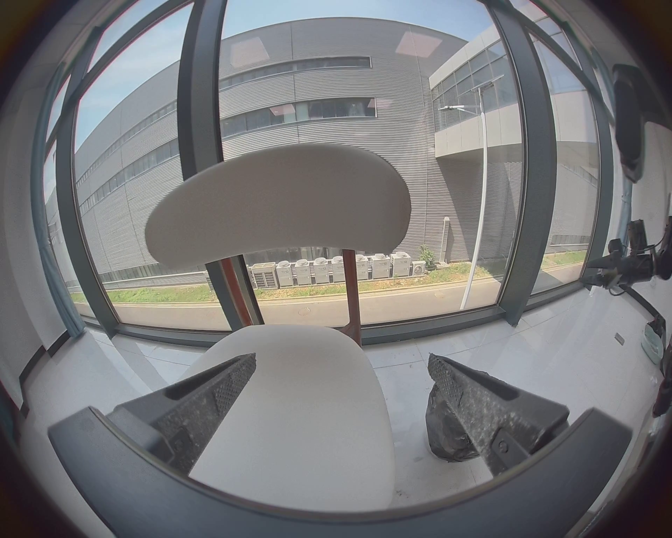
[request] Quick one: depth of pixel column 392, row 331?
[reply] 0.862 m
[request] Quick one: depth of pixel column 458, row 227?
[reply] 0.729 m
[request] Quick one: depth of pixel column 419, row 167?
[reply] 0.624 m
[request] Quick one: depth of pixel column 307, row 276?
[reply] 0.810 m
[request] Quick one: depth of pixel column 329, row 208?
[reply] 0.239 m
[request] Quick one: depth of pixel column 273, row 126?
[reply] 0.546 m
